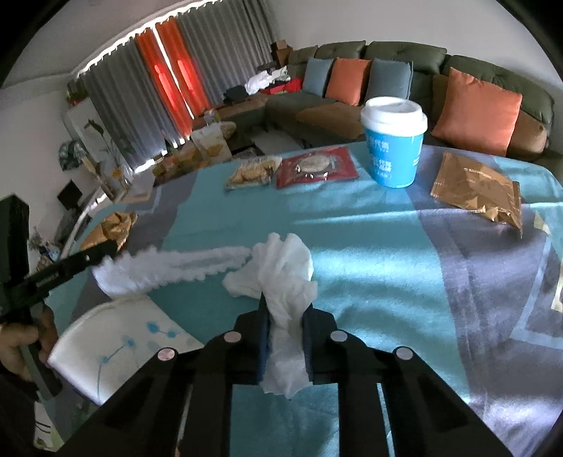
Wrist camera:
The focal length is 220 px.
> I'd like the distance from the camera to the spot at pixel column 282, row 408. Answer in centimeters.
9.5 centimeters.
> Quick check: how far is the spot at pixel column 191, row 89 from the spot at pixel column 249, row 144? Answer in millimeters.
2736 millimeters.
